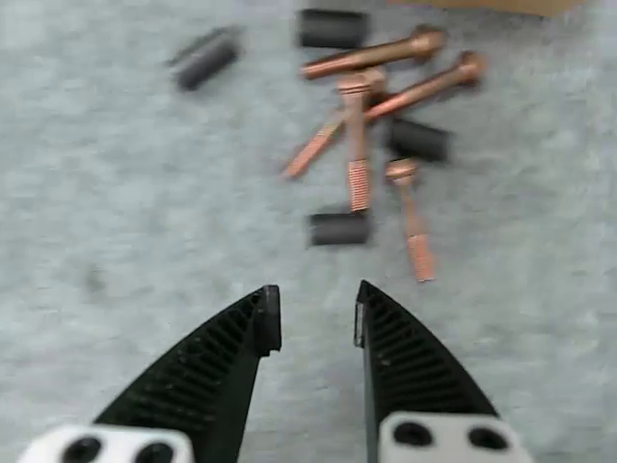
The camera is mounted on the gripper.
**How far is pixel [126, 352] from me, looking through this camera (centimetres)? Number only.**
25.5

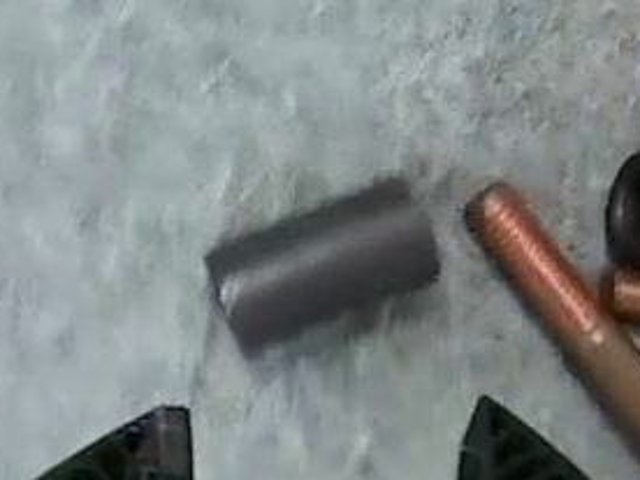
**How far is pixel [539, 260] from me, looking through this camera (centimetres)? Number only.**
17.2

